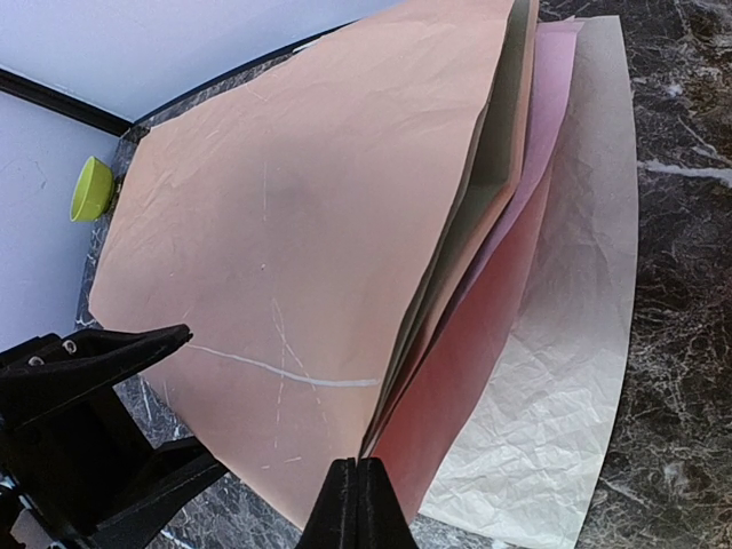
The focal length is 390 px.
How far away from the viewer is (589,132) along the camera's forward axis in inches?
6.41

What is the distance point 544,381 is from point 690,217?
10.3cm

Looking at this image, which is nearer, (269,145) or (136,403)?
(269,145)

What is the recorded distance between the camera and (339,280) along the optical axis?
0.204 metres

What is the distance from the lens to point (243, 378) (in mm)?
233

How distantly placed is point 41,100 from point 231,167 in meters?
0.535

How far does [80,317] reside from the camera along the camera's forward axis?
1.855 feet

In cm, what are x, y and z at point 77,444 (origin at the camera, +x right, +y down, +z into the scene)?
(-11.5, 7.0, 12.3)

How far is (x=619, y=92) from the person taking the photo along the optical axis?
156 mm

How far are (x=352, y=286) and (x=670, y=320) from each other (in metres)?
0.153

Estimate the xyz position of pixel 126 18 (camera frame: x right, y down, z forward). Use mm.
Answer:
(-259, -289, 324)

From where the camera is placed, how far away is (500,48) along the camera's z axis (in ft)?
0.577

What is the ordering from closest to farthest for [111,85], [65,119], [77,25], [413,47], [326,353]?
[326,353]
[413,47]
[77,25]
[111,85]
[65,119]

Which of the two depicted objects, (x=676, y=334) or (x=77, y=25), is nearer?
(x=676, y=334)

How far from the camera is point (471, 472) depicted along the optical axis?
0.166 meters

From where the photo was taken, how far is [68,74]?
452 mm

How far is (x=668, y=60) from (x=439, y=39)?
0.446 feet

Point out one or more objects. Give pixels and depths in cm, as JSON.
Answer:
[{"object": "wide beige sheet", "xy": [572, 343], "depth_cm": 15.4}, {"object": "pink sheet", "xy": [468, 376], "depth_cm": 16.3}, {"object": "paper", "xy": [285, 230], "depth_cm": 24.5}]
